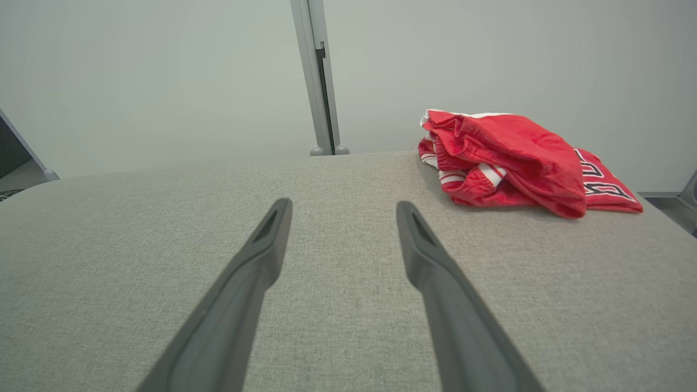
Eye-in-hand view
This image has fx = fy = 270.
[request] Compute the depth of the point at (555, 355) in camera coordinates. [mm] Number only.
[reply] 170
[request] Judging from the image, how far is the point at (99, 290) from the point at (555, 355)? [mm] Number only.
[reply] 385
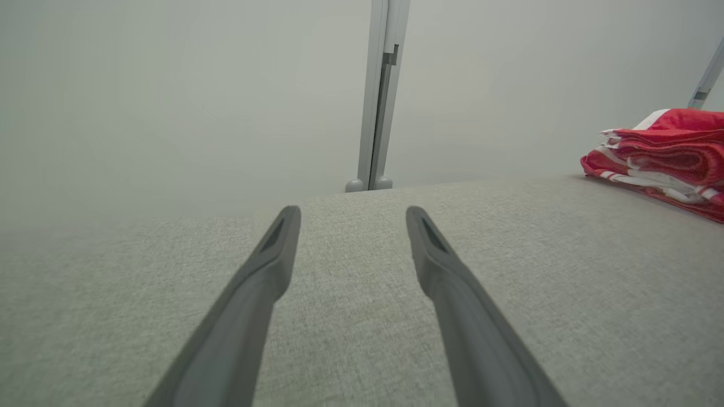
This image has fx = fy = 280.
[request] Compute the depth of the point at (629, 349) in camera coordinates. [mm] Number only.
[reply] 130
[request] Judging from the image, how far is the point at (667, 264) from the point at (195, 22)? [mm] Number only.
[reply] 586
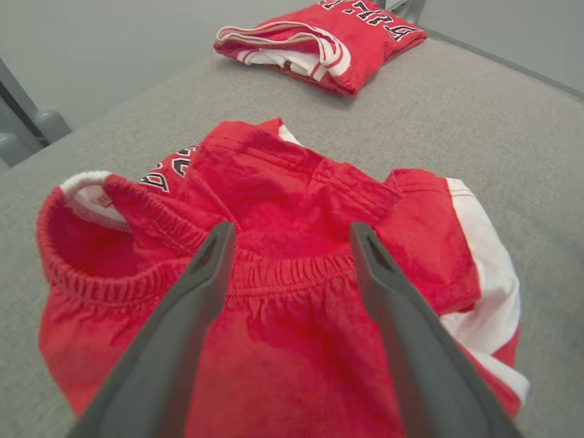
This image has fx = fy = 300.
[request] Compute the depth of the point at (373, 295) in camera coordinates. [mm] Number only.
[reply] 81
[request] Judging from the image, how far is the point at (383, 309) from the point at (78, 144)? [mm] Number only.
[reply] 310
